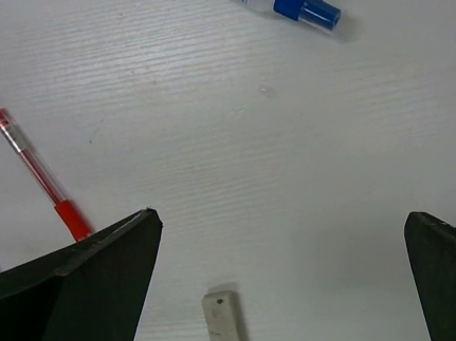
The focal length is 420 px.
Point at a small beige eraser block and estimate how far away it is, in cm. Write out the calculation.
Position in the image: (221, 305)
Edge pixels: (208, 335), (242, 327)
Size in pixels = √((242 - 208)² + (335 - 327)²) = 35 px
Physical size ≈ 2.4 cm
Depth = focal length · physical size / size in pixels = 420 · 2.4 / 35 = 28.8 cm
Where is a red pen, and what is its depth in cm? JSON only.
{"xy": [66, 208], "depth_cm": 29.3}
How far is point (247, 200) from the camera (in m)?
0.282
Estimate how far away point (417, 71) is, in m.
0.260
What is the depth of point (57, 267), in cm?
9.2
